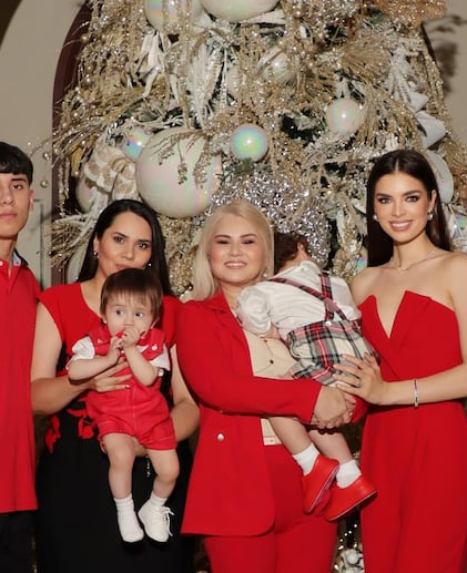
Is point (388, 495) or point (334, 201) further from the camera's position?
point (334, 201)

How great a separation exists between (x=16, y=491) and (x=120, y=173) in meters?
1.27

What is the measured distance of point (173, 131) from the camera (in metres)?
3.53

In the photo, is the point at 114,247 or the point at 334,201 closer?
the point at 114,247

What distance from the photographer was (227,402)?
267 centimetres

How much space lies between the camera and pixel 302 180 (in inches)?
136

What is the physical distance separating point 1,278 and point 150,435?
24.2 inches

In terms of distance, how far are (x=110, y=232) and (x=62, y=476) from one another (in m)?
0.68

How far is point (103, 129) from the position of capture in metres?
3.79

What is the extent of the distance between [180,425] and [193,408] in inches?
2.9

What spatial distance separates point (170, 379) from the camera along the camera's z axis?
3.05 metres

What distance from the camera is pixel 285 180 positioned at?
342 cm

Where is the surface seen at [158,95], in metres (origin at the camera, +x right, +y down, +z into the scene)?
(-0.26, -0.66, 3.74)

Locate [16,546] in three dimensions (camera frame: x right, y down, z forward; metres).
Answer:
(-0.61, 0.73, 2.97)

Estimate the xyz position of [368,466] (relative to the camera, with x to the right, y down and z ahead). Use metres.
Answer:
(0.36, 0.48, 2.86)

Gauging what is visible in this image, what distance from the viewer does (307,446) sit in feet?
8.85

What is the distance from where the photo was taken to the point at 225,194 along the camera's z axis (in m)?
3.40

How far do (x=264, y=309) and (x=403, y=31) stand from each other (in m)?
1.57

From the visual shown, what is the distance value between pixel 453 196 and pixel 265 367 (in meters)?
1.25

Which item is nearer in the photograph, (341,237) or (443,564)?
(443,564)

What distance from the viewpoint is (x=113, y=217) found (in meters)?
2.96
